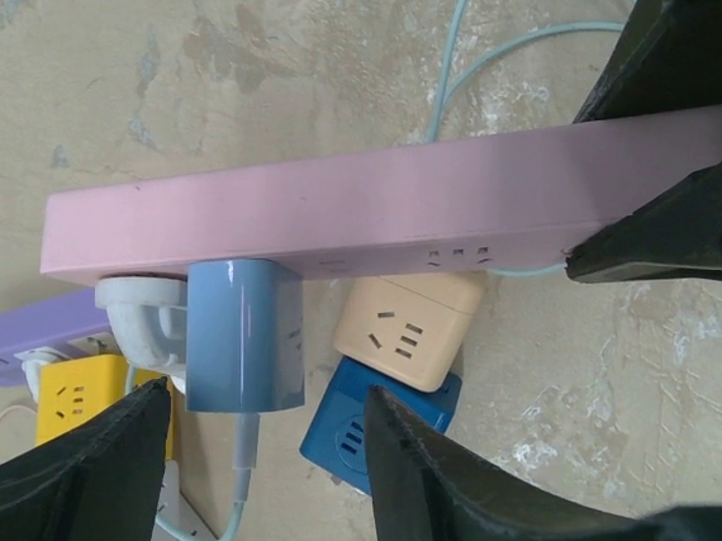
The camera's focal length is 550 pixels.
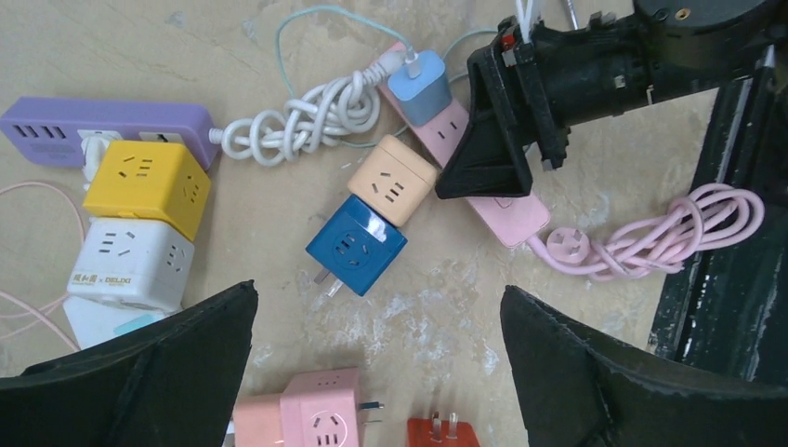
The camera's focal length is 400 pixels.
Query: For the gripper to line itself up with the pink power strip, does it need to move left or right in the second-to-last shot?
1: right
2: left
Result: 1: right
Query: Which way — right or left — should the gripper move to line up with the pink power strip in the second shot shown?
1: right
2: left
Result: 1: right
